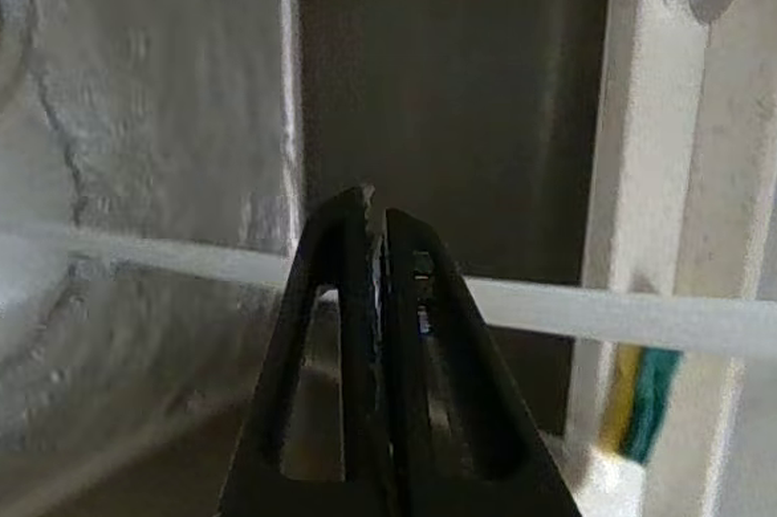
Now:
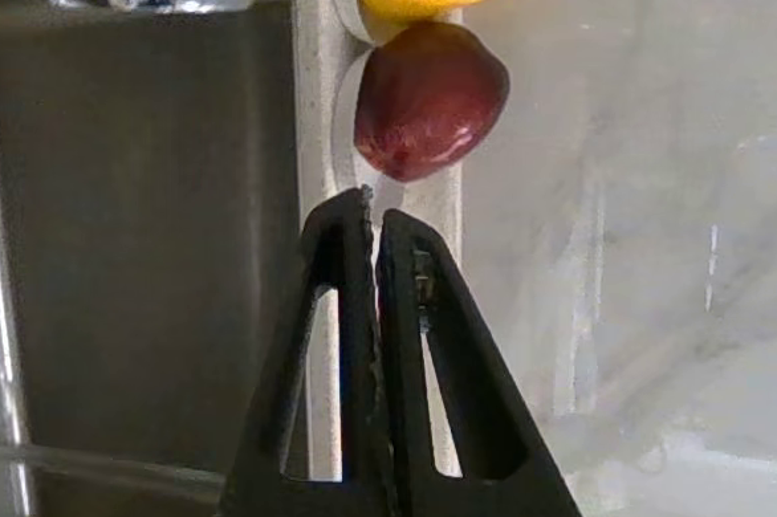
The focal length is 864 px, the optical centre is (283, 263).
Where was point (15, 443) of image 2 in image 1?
[290, 218]
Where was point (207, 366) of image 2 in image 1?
[485, 158]
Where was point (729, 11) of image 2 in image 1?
out of view
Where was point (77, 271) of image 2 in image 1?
[365, 51]
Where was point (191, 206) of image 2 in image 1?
out of view
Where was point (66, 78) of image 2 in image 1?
out of view
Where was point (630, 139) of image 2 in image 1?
out of view
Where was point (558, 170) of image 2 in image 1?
out of view
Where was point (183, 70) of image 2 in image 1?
out of view
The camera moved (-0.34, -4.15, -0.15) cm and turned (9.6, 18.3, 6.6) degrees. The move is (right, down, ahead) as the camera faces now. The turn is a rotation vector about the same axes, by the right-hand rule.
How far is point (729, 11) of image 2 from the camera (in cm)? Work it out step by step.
Same point in image 1: out of view, so can't triangulate
Estimated depth ≈ 48.6 cm
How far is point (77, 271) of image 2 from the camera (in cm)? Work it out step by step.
Same point in image 1: (365, 51)
Lens distortion: small
Without the rotation = (365, 51) rotated by (-9.6, -18.3, -6.6) degrees = (70, 205)
Parallax in y = 205 − 271 = -66 px
Pixels from centre = 205 − 263 = -58 px
Depth = (focal length × move down − pixels from centre × move ahead) / parallax = (864 × (-4.15) − (-58) × (-0.15)) / (-66) = (-3585.6 − 8.7) / (-66) = -3594.3 / (-66) = 54.5 cm
